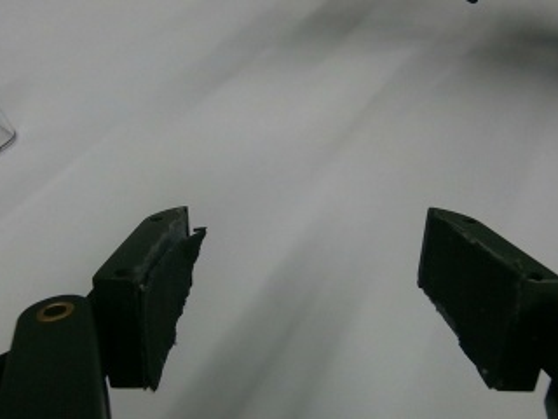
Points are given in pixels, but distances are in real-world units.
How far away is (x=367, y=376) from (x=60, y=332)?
13.7 cm

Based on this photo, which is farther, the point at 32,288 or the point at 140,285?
the point at 32,288

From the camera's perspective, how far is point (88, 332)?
2.40 inches

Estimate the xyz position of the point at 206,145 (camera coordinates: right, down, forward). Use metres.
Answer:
(-0.042, -0.037, 0.219)

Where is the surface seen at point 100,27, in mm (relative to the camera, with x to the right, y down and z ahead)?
(-126, -128, 261)

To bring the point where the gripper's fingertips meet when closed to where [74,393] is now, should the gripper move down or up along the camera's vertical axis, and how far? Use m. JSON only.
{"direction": "down", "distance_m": 0.018}

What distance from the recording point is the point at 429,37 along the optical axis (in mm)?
304

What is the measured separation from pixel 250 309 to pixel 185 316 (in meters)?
0.029

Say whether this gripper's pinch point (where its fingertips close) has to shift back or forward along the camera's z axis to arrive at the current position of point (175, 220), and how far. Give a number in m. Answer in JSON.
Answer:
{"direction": "back", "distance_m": 0.021}

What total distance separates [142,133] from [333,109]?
0.397 feet

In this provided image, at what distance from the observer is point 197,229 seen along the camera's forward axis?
18.7 cm

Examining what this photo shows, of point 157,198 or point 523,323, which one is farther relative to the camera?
point 157,198

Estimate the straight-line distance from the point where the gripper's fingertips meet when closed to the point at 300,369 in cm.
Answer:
7.9

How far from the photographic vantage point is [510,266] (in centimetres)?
7.0

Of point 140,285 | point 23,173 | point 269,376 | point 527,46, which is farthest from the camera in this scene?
point 527,46

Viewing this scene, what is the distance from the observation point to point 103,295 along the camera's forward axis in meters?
0.068

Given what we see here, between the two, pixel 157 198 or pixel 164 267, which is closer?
pixel 164 267

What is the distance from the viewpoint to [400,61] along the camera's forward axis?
0.927 feet

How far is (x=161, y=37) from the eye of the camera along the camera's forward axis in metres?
0.263

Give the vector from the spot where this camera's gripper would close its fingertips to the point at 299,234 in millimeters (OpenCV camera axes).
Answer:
(2, 7, 83)

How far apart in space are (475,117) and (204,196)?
19.3 centimetres

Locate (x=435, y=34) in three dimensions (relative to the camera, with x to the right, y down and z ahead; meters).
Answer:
(0.127, -0.143, 0.308)

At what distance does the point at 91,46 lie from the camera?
0.249 metres

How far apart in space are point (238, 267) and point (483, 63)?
25.5 cm

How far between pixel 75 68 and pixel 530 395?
30.5 cm

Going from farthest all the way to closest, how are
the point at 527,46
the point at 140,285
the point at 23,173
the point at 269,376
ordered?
the point at 527,46
the point at 23,173
the point at 269,376
the point at 140,285

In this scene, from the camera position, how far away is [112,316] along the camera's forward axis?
0.069 m
